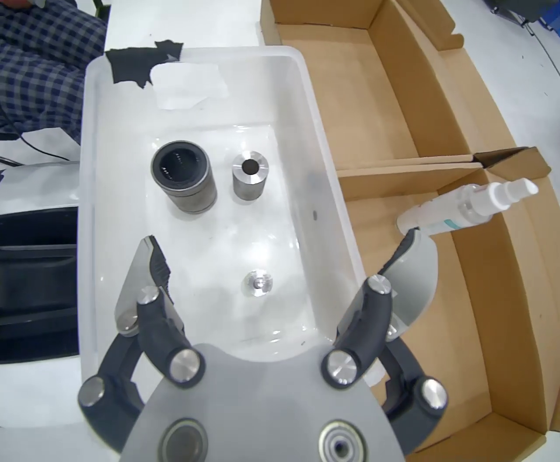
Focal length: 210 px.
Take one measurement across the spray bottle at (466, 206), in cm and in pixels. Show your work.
Actual span ≈ 4.0 cm
Endpoints: (461, 186), (472, 226)
Apparent span = √((472 − 461)² + (226 − 186)²) = 41 px
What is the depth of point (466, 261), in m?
0.267
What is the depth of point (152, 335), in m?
0.070
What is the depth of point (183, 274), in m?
0.232
